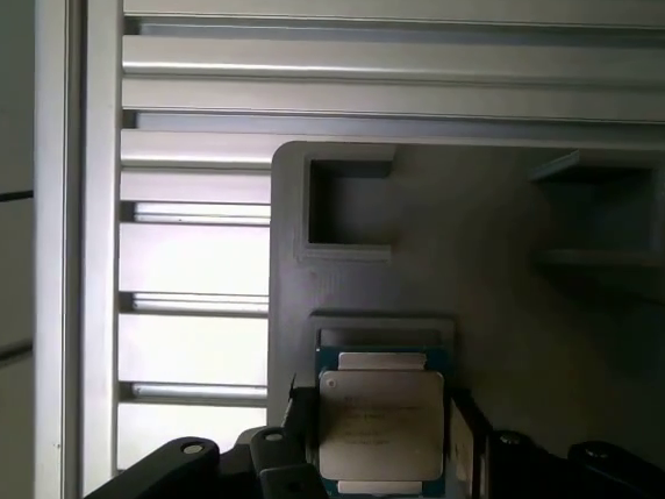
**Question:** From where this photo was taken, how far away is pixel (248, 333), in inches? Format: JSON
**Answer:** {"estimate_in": 7.9}

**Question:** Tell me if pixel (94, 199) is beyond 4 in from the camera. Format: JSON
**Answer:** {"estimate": true}

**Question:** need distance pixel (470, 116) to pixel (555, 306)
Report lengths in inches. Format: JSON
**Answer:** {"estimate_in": 3.4}

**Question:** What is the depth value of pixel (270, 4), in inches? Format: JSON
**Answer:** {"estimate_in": 7.8}

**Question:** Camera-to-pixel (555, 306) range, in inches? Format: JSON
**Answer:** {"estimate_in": 7.4}

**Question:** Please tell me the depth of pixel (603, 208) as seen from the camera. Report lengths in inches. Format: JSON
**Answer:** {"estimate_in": 7.1}

